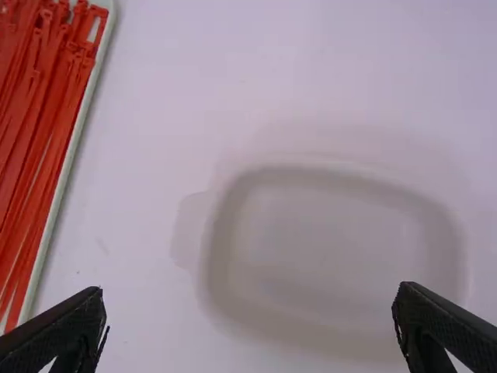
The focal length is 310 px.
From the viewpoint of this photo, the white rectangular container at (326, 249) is twenty-six centimetres away.
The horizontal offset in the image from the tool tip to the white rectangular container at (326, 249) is six centimetres to the right.
